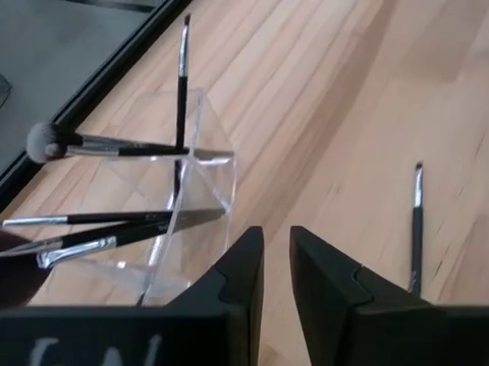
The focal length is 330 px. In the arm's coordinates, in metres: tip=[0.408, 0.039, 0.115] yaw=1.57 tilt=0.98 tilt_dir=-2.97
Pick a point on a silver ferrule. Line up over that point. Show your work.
Silver ferrule: pixel (48, 258)
Going straight down, the gripper lands at: (313, 324)
Gap right in the picture ≈ -0.123 m
Gap up in the picture ≈ 0.018 m
Picture right, in the arm's axes = (cos(yaw), sin(yaw)) = (cos(1.57), sin(1.57)) = (0.001, 1.000)
Picture up, in the arm's axes = (-sin(yaw), cos(yaw)) = (-1.000, 0.001)
Move = gap right × picture right + gap up × picture up = -0.123 × (0.001, 1.000) + 0.018 × (-1.000, 0.001) = (-0.018, -0.123) m
New position = tip + move = (0.408, 0.039) + (-0.018, -0.123) = (0.390, -0.084) m
Distance to move = √((-0.018)² + (-0.123)²) = 0.124 m
Lined up already (within 0.02 m)? 0.124 ≥ 0.02, so no
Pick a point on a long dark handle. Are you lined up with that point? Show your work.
Long dark handle: pixel (418, 212)
Going straight down, the gripper lands at: (313, 324)
Gap right in the picture ≈ 0.077 m
Gap up in the picture ≈ 0.063 m
Picture right, in the arm's axes = (cos(yaw), sin(yaw)) = (cos(1.57), sin(1.57)) = (0.001, 1.000)
Picture up, in the arm's axes = (-sin(yaw), cos(yaw)) = (-1.000, 0.001)
Move = gap right × picture right + gap up × picture up = 0.077 × (0.001, 1.000) + 0.063 × (-1.000, 0.001) = (-0.063, 0.077) m
New position = tip + move = (0.408, 0.039) + (-0.063, 0.077) = (0.345, 0.116) m
Distance to move = √((-0.063)² + 0.077²) = 0.099 m
Lined up (within 0.02 m)? 0.099 ≥ 0.02, so no
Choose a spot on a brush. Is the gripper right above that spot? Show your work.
Brush: pixel (3, 279)
Going straight down, the gripper lands at: (313, 324)
Gap right in the picture ≈ -0.129 m
Gap up in the picture ≈ 0.003 m
Picture right, in the arm's axes = (cos(yaw), sin(yaw)) = (cos(1.57), sin(1.57)) = (0.001, 1.000)
Picture up, in the arm's axes = (-sin(yaw), cos(yaw)) = (-1.000, 0.001)
Move = gap right × picture right + gap up × picture up = -0.129 × (0.001, 1.000) + 0.003 × (-1.000, 0.001) = (-0.003, -0.129) m
New position = tip + move = (0.408, 0.039) + (-0.003, -0.129) = (0.405, -0.090) m
Distance to move = √((-0.003)² + (-0.129)²) = 0.129 m
Lined up (within 0.02 m)? 0.129 ≥ 0.02, so no
